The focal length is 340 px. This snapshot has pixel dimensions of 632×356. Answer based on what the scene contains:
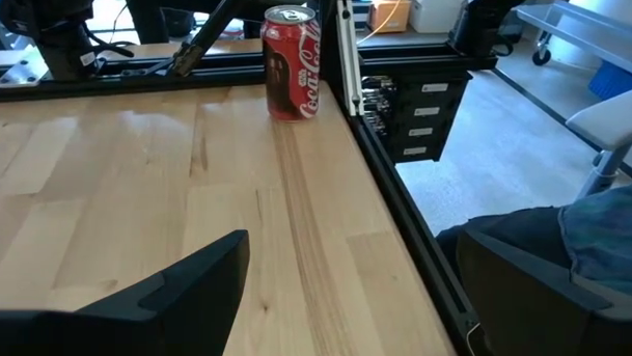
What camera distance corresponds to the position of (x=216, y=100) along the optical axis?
18.33 inches

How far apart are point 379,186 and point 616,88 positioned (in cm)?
259.0

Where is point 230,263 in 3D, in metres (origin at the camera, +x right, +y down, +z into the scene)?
(-0.022, 0.023, 0.088)

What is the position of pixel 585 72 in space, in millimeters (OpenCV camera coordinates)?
(2065, -810, 2550)

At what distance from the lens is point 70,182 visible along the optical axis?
1.114 ft

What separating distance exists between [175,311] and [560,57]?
3377mm

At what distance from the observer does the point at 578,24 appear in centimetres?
216.9

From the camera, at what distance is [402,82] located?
21.51 inches

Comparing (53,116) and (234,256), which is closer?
(234,256)

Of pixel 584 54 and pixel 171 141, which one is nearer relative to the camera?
pixel 171 141

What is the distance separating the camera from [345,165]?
0.373 metres

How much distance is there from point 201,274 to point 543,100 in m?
2.686

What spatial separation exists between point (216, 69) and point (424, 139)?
0.383 metres

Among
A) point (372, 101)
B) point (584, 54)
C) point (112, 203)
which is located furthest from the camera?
point (584, 54)

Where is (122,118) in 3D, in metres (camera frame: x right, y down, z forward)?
(-0.245, -0.075, 0.426)

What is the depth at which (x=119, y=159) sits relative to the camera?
36.8 cm

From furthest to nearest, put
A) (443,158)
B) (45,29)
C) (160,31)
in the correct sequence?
(443,158)
(160,31)
(45,29)

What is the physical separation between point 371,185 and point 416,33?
3078 mm

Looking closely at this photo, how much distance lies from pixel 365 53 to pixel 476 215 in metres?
1.108

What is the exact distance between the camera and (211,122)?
425 mm

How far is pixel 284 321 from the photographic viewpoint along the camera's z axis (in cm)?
24.2

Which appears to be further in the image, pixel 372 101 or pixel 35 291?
pixel 372 101

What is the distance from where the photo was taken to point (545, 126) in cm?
196.4
